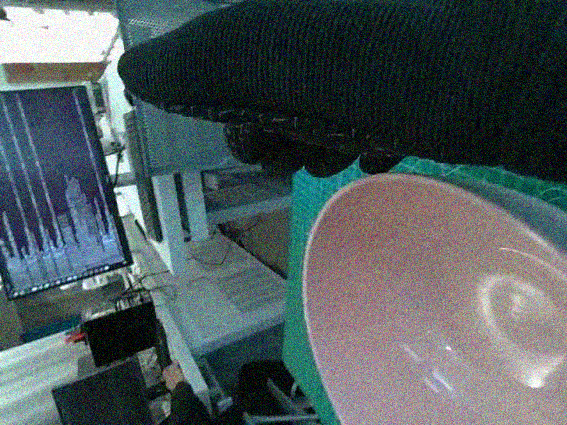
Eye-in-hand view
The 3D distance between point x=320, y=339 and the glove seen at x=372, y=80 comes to 12 cm.
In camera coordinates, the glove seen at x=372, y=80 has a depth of 6 cm.
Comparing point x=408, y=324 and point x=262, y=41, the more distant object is point x=408, y=324.
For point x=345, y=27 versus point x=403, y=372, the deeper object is point x=403, y=372.
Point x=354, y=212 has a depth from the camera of 12 cm.
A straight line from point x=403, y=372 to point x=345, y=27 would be 14 cm long.
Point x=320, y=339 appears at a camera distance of 15 cm.
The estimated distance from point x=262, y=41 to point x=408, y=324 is 13 cm.
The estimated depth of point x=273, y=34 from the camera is 7 cm.
